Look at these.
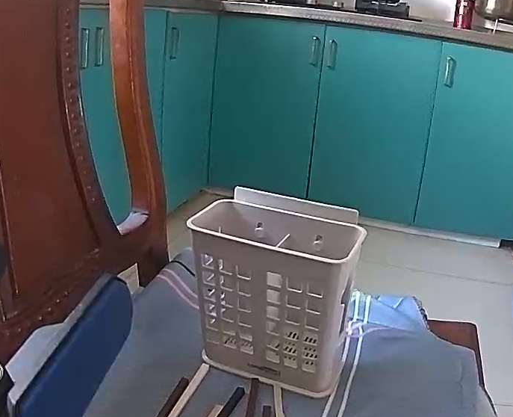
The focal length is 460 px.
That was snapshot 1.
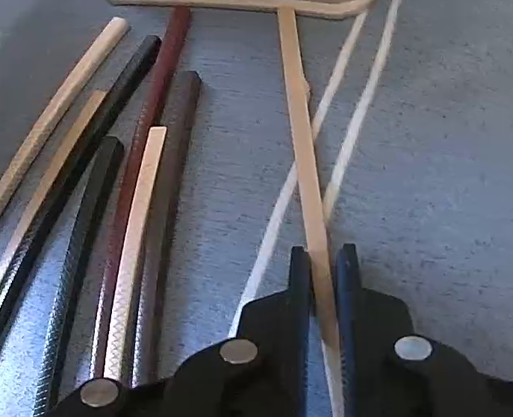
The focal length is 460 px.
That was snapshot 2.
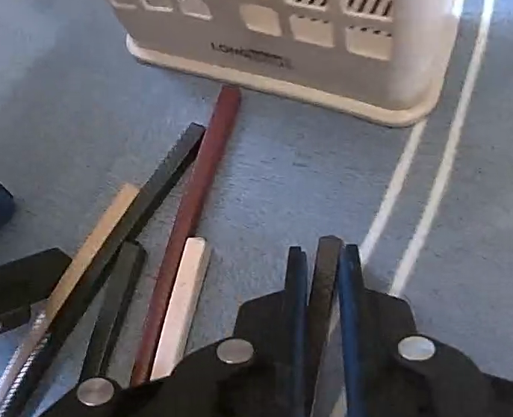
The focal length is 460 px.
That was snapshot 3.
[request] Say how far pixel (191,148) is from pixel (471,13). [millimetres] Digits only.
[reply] 127
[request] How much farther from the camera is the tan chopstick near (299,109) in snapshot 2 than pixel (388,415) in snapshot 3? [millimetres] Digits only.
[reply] 89
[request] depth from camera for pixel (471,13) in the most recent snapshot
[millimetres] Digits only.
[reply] 165
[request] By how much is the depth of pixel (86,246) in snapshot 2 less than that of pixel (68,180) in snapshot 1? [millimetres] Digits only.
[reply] 271
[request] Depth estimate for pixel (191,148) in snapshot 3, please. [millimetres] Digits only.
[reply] 162
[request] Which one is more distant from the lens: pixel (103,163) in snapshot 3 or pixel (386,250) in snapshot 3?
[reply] pixel (103,163) in snapshot 3
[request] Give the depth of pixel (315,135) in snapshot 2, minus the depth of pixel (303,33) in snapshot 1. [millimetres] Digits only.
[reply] -1497
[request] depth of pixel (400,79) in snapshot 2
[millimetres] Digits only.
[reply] 157
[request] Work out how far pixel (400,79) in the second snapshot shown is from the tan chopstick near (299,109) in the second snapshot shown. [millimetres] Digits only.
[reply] 39
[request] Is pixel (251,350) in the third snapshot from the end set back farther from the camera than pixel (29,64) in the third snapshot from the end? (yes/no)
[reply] yes
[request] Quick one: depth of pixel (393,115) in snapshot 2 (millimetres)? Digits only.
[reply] 152
